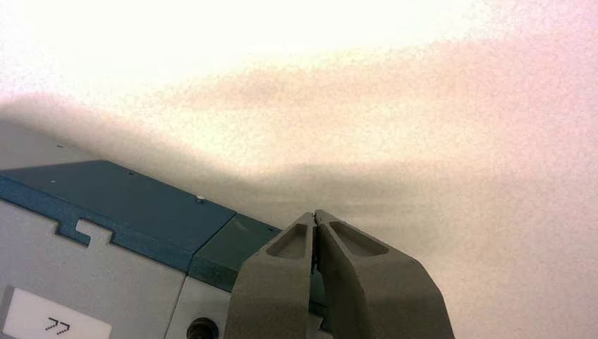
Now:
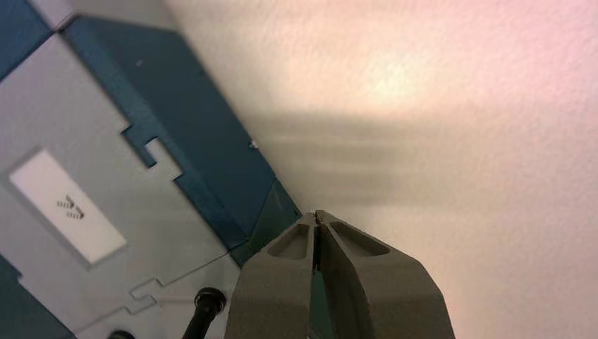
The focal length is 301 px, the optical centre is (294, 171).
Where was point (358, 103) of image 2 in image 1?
hidden
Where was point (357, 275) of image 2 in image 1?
on the gripper
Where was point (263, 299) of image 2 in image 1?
on the gripper
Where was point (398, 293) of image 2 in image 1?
on the gripper
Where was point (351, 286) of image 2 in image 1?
on the gripper
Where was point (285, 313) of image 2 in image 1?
on the gripper
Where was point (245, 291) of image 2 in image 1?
on the gripper
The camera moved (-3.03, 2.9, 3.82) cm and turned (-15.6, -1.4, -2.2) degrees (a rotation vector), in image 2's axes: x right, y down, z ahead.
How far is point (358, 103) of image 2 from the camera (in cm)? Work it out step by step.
In image 1: hidden, so can't triangulate
Depth ~ 17.3 cm
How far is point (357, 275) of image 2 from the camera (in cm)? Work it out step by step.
In image 1: it moves with the camera, so can't triangulate
Depth ~ 7.7 cm
